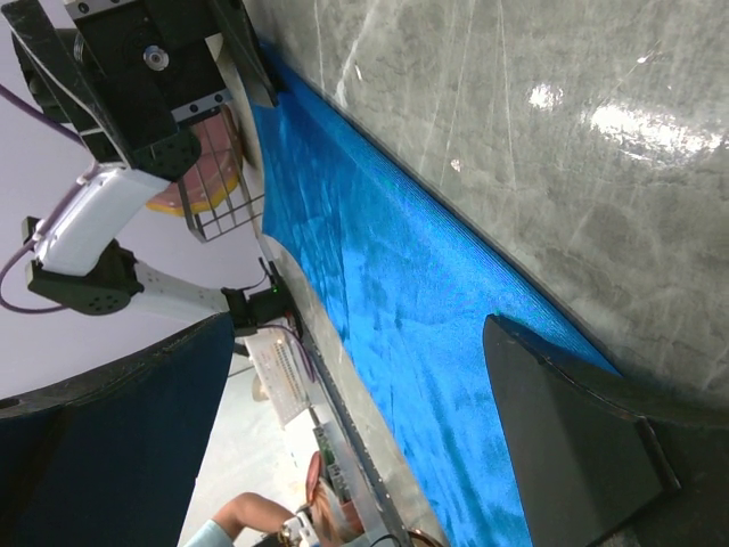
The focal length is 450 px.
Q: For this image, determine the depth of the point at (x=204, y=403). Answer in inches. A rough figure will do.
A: About 5 inches.
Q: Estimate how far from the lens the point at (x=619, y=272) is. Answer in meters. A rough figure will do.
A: About 0.10 meters.
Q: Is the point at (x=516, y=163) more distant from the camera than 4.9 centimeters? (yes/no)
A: Yes.
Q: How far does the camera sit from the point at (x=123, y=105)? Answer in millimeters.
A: About 307 millimeters.
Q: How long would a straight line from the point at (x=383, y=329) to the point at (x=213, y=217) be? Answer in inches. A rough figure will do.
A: About 22 inches.
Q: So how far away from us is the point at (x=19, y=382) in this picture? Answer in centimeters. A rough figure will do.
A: About 102 centimeters.
